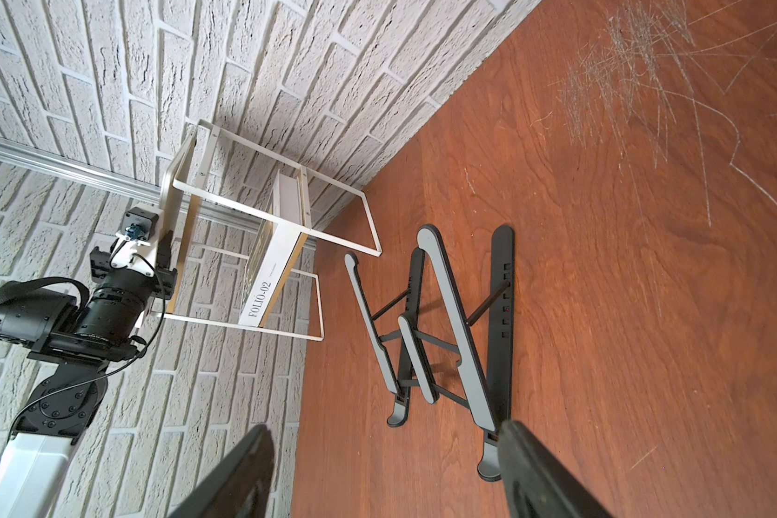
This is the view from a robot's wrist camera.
gripper advance to level with the black folding stand at pixel (495, 380) (millimetres) = 201
lateral correction for the black folding stand at pixel (495, 380) (millimetres; count right as positive) = +119
